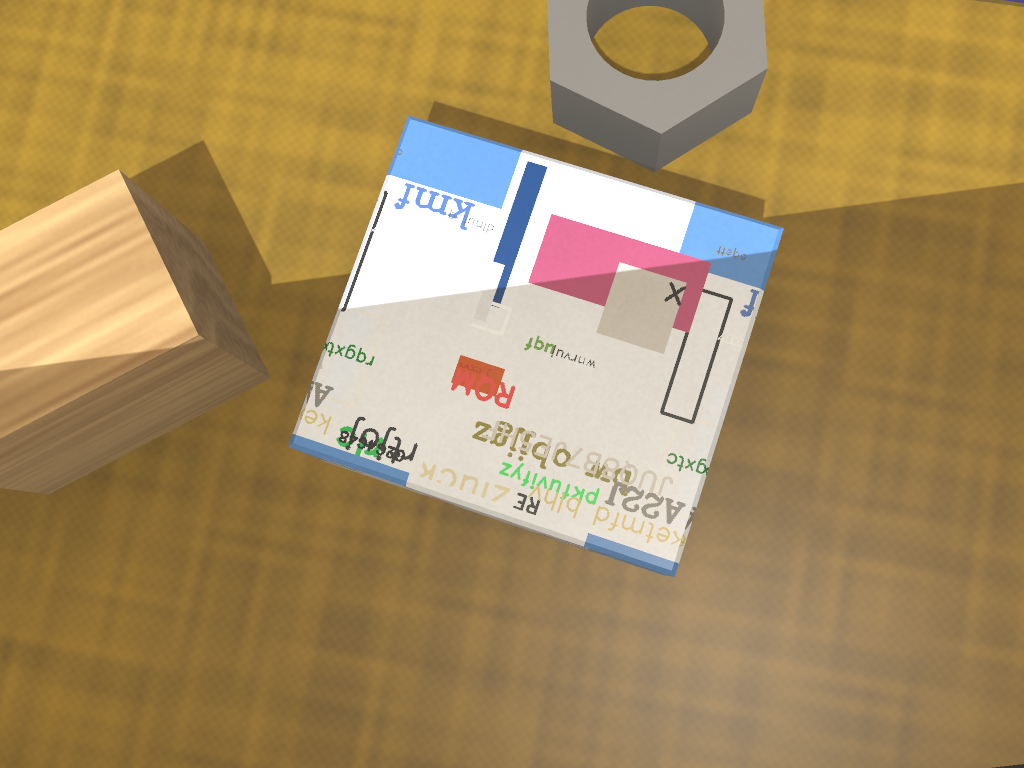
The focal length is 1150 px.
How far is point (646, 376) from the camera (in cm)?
18.6
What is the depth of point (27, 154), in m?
0.232
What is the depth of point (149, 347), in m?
0.180
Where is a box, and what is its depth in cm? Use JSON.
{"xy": [539, 344], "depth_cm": 18.8}
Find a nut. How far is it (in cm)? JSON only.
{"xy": [662, 107], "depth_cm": 20.3}
